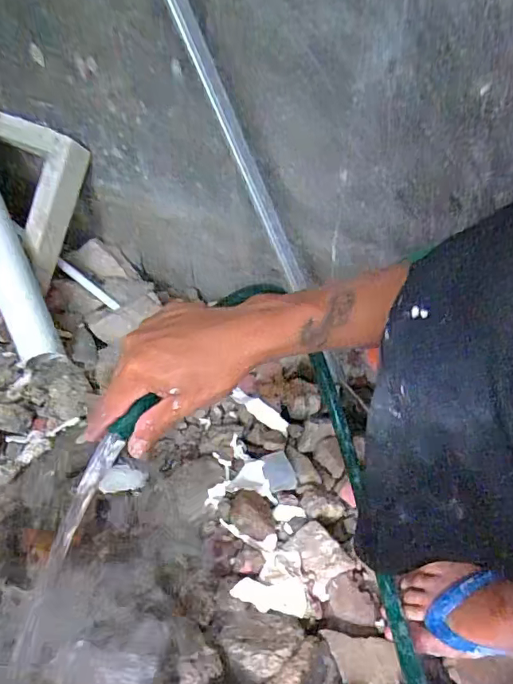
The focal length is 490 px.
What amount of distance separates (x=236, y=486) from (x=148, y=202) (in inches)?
24.00

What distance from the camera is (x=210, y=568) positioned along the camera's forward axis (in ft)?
1.843

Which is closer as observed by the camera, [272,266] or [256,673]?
[256,673]

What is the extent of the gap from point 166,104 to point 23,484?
0.684 meters

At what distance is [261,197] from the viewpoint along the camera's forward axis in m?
0.771

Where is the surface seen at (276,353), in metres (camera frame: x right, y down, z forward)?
(0.013, 0.011, 0.356)

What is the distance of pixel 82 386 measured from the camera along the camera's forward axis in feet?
2.737

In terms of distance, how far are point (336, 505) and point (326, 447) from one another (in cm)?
9.6

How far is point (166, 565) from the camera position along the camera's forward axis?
55.4 cm

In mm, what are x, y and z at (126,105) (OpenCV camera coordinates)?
(-234, -406, 949)

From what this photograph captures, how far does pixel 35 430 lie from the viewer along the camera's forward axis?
0.780m

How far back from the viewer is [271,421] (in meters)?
0.750

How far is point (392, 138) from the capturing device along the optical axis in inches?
29.94

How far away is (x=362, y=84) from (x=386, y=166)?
11.0 cm

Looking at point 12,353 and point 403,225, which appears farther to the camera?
point 12,353

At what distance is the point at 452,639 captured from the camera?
1.473ft

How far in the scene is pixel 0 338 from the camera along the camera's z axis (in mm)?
969

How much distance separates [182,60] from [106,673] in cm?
85.0

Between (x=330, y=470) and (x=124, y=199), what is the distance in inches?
26.99

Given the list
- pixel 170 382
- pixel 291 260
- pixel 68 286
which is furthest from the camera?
pixel 68 286

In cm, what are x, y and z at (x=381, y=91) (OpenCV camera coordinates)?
(16.3, -32.0, 73.0)

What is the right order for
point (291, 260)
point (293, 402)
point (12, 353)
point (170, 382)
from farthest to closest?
point (12, 353)
point (291, 260)
point (293, 402)
point (170, 382)

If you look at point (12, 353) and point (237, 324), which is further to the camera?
point (12, 353)
